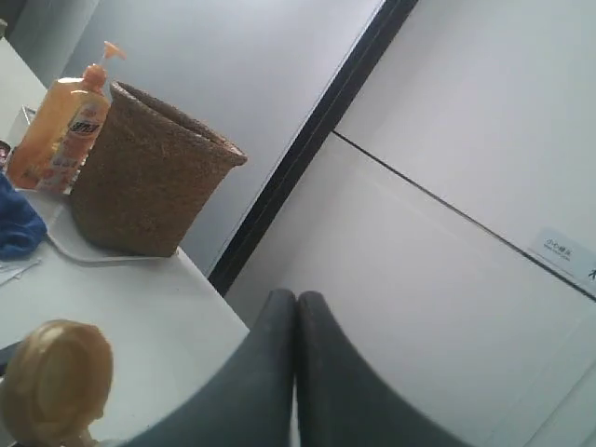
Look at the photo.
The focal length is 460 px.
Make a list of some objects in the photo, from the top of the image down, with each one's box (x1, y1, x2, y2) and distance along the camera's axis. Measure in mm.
- orange soap bottle: [7, 42, 126, 193]; 779 mm
- brown plant pot: [71, 82, 247, 257]; 739 mm
- white tray: [20, 190, 163, 263]; 789 mm

